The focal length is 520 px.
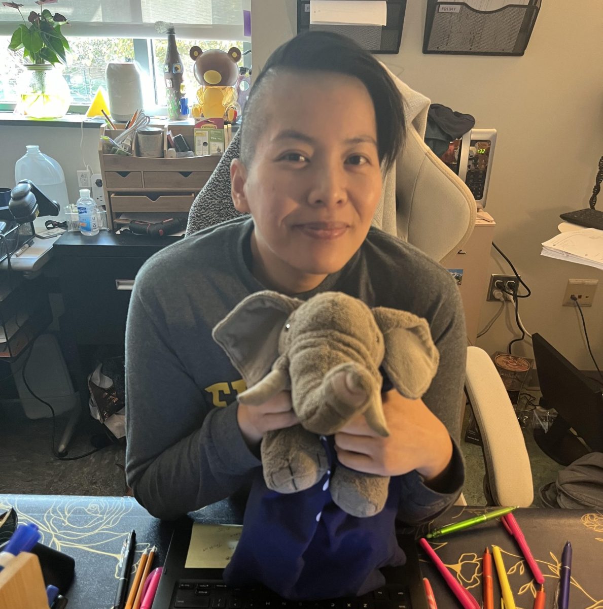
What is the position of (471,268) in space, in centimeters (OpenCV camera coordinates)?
(48, -10, 144)

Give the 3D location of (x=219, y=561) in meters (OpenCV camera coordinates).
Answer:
(-0.09, 0.30, 0.60)

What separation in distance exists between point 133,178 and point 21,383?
102 centimetres

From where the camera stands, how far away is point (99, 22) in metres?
1.82

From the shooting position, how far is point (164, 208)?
1421 millimetres

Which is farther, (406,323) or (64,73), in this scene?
(64,73)

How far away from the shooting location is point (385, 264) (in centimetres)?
56

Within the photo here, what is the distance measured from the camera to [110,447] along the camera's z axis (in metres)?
1.81

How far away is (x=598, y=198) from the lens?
1.76 metres

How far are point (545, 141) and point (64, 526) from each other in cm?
173

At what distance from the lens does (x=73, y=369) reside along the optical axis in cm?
176

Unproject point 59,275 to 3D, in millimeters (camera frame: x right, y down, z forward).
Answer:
(-719, -85, 1536)

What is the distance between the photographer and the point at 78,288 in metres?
1.46

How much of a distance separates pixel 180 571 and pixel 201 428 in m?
0.16

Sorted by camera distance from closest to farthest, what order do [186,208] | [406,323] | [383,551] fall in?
[406,323], [383,551], [186,208]

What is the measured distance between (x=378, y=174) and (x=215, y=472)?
37cm

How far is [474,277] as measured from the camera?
1.41m

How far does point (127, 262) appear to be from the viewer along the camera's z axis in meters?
1.43

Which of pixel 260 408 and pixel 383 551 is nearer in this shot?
pixel 260 408

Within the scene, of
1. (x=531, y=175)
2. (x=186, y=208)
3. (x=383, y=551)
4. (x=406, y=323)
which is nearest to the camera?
(x=406, y=323)

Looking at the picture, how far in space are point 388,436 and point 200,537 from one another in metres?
0.35

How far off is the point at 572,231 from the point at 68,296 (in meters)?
1.51

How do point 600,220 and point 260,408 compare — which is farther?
point 600,220
